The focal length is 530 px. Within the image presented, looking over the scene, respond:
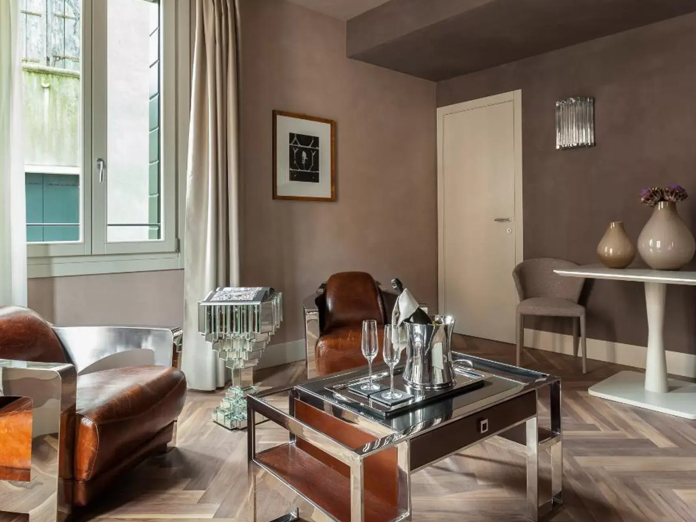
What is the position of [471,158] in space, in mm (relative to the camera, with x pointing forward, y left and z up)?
(4747, -1153, 954)

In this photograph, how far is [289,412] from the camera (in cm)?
191

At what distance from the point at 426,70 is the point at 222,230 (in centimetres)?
248

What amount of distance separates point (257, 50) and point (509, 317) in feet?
9.87

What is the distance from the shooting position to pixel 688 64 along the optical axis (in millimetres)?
3386

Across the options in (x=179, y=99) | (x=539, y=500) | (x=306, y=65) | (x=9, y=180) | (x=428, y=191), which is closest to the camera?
(x=539, y=500)

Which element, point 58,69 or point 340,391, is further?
point 58,69

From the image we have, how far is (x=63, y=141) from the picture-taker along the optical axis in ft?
9.88

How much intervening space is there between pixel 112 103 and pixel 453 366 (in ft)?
8.27

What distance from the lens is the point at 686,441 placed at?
2513 mm

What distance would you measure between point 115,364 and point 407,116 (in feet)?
10.3

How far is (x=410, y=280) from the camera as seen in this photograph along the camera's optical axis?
4.91 metres

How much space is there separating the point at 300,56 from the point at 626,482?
3459mm

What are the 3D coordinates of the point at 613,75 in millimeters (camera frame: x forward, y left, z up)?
(3781, -2012, 1409)

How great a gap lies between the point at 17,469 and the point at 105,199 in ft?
5.36

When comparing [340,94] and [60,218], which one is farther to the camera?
[340,94]

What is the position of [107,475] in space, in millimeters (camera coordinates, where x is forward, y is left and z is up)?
(2036, 867, -773)

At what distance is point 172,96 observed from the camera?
337 centimetres

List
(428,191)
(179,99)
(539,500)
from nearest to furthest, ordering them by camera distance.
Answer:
(539,500), (179,99), (428,191)

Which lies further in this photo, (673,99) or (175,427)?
(673,99)

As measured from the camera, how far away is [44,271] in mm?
2945

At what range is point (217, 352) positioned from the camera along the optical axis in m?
3.13

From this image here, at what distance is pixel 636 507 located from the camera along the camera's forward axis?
1.95m
